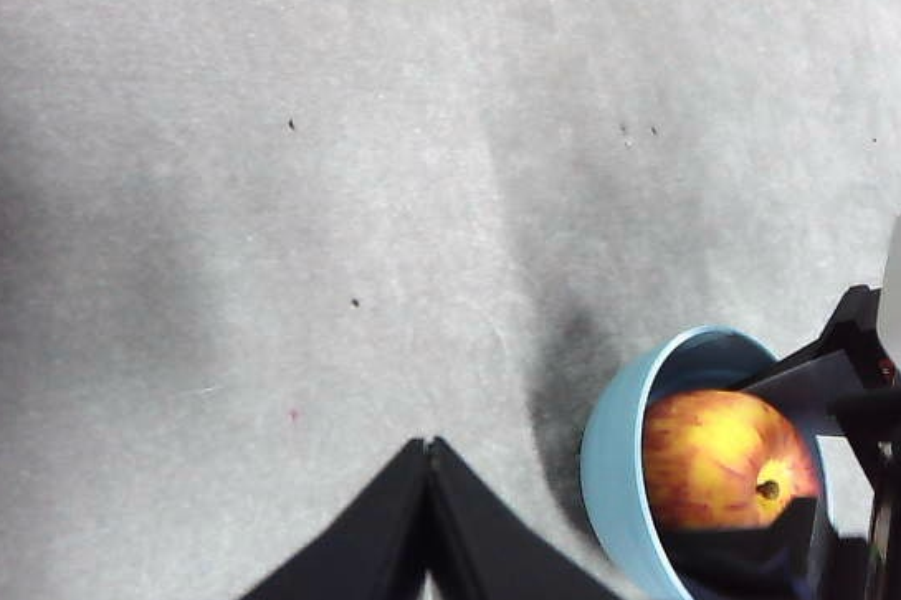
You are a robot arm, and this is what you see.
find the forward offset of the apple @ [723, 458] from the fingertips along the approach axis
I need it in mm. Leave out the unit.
135
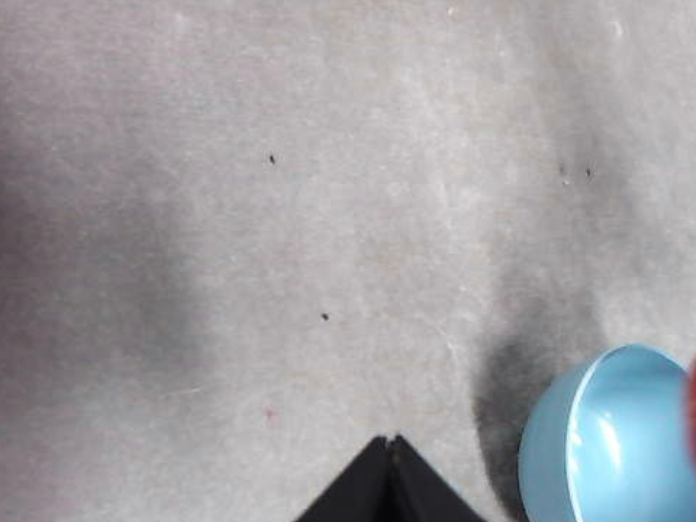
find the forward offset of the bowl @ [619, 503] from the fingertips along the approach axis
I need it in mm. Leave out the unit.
194
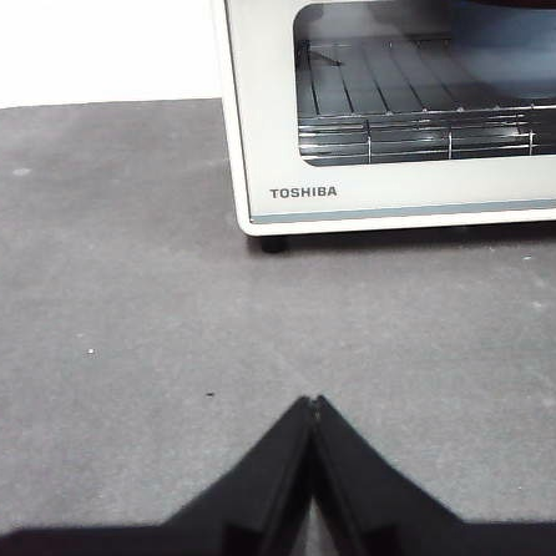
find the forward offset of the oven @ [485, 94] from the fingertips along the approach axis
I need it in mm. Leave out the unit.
240
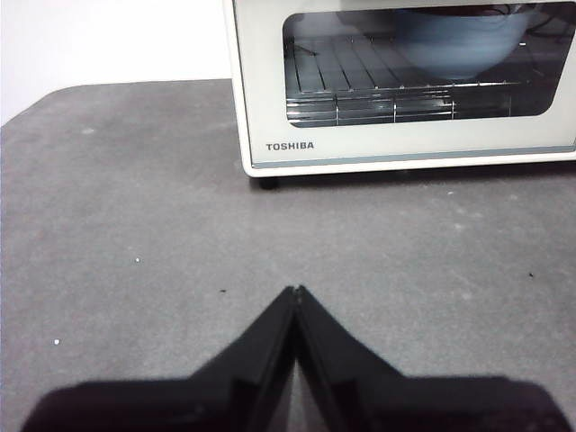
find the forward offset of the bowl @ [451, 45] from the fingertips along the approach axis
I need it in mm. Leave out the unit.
237
